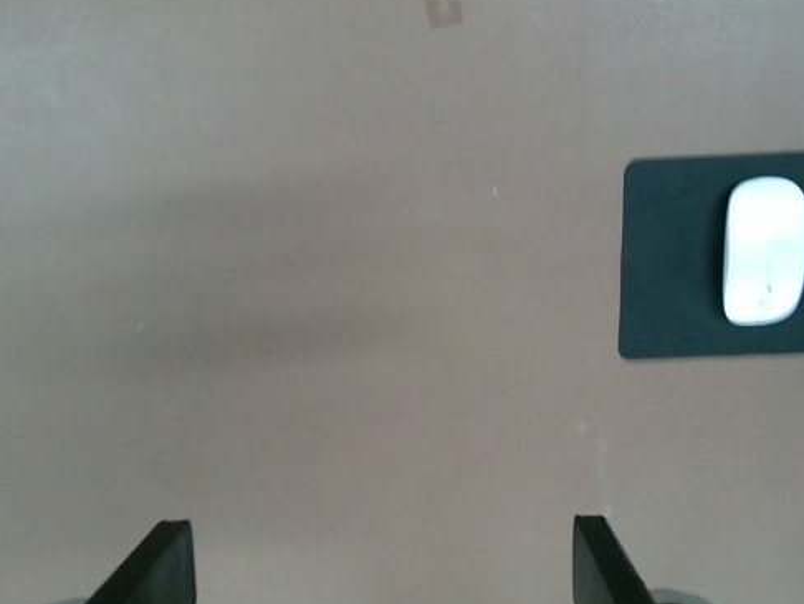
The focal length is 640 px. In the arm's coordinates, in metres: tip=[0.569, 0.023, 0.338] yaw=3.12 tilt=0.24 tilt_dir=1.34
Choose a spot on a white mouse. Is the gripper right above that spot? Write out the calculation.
White mouse: pixel (770, 225)
Where the gripper would land: (434, 225)
Error right in the image ≈ 0.245 m
Error up in the image ≈ 0.000 m
Image right, in the arm's axes = (cos(yaw), sin(yaw)) = (cos(3.12), sin(3.12)) = (-1.000, 0.022)
Image up, in the arm's axes = (-sin(yaw), cos(yaw)) = (-0.022, -1.000)
Move = error right * image right + error up * image up = 0.245 * (-1.000, 0.022) + 0.000 * (-0.022, -1.000) = (-0.245, 0.005) m
New position = tip + move = (0.569, 0.023) + (-0.245, 0.005) = (0.324, 0.028) m
Length of the move = sqrt((-0.245)^2 + 0.005^2) = 0.245 m
Lined up (within 0.02 m)? 0.245 >= 0.02, so no
